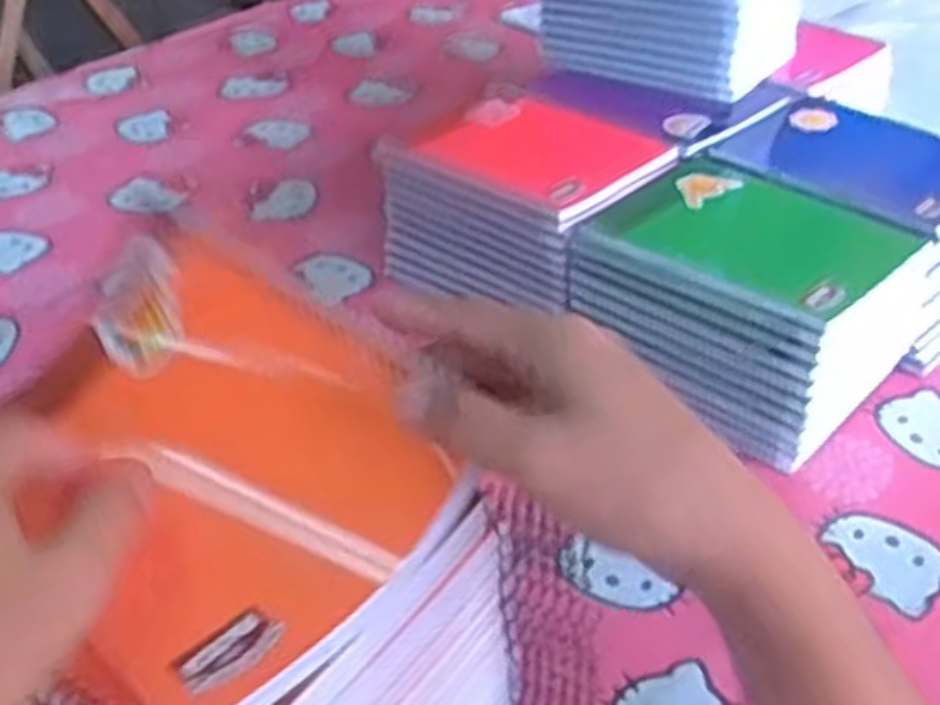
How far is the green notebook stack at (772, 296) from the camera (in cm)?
83.6
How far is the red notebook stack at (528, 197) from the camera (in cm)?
96.0
